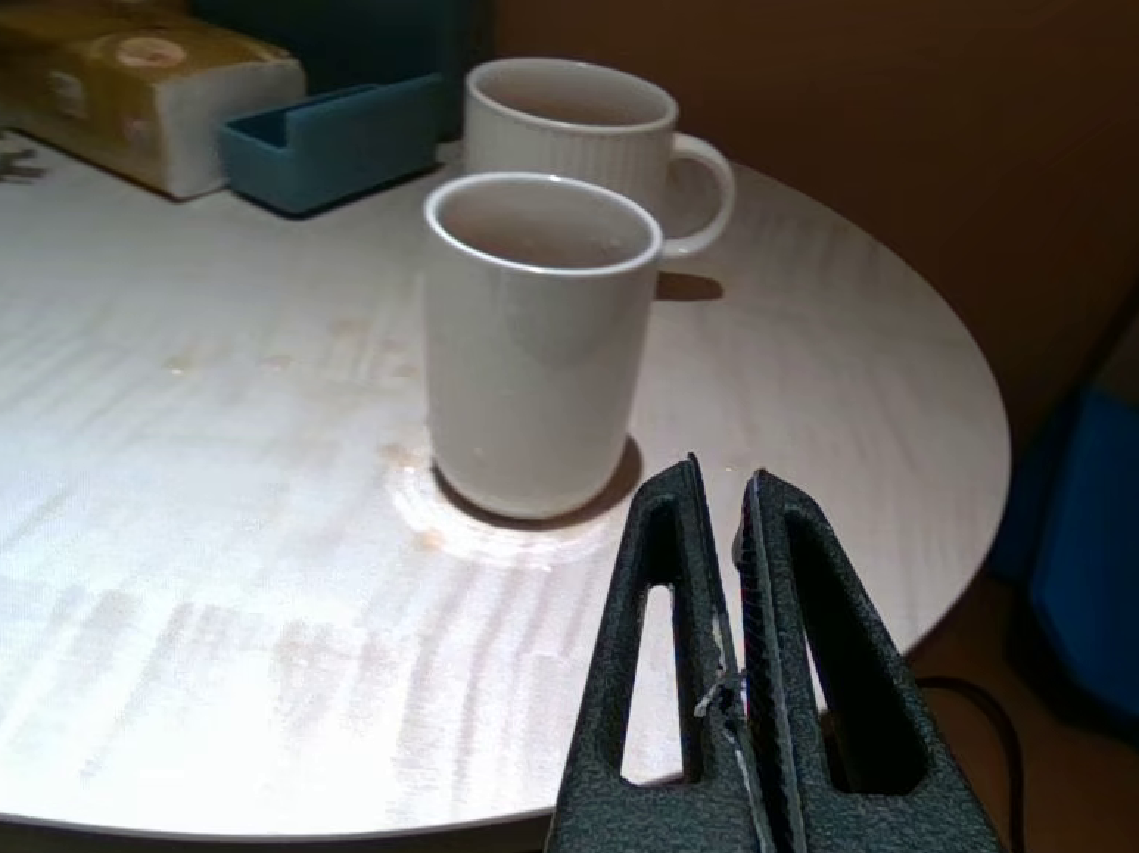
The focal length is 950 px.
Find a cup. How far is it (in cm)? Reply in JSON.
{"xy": [537, 348], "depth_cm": 27.6}
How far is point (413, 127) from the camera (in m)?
0.538
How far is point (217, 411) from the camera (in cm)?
36.8
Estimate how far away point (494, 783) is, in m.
0.260
